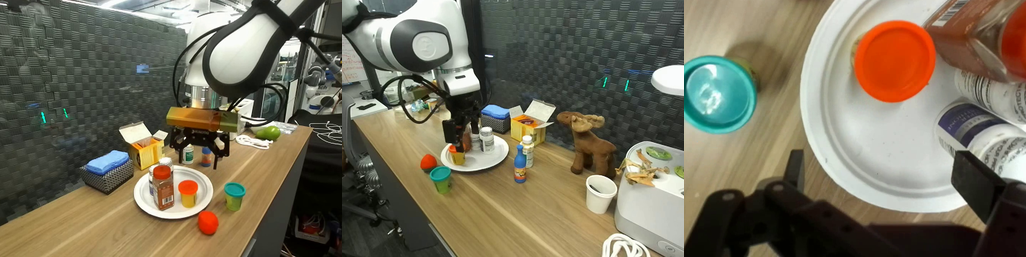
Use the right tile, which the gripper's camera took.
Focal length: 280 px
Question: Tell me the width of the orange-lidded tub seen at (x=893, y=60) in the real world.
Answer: about 52mm

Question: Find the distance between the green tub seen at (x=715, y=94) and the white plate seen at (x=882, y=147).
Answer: about 149mm

